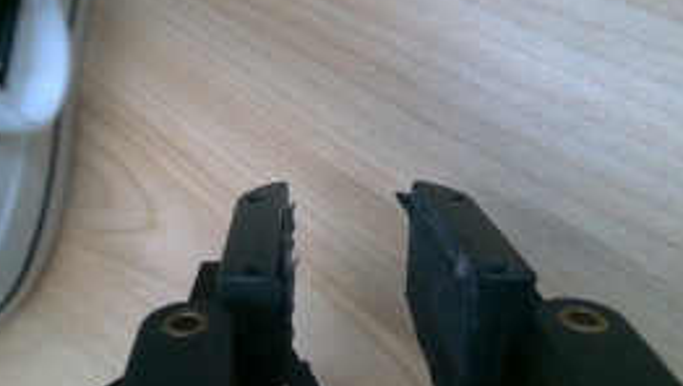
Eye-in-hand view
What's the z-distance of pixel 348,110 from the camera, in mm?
138 mm from the camera.

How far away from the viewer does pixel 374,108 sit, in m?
0.137 m.

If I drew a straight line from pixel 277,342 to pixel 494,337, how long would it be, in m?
roughly 0.028 m

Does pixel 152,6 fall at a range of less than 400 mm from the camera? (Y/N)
Y

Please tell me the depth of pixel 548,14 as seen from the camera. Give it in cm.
The depth is 13.6 cm.

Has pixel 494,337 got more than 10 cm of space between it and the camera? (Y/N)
N

